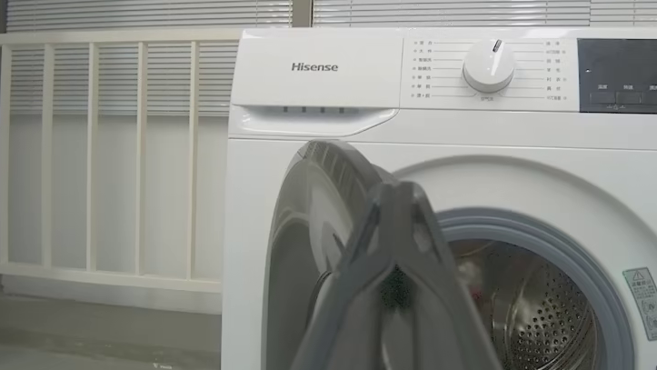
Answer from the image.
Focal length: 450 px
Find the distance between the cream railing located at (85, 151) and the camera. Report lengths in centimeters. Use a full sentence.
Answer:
The cream railing located at (85, 151) has a depth from the camera of 136.5 cm.
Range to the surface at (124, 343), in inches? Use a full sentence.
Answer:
The estimated depth of the surface at (124, 343) from the camera is 55.2 in.
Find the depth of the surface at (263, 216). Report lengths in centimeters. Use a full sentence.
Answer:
The range from the camera to the surface at (263, 216) is 52.6 cm.
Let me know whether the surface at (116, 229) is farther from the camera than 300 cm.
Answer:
No.
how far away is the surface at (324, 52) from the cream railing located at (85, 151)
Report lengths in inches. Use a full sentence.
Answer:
The distance from the cream railing located at (85, 151) to the surface at (324, 52) is 43.3 in.
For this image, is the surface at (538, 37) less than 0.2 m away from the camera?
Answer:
No.
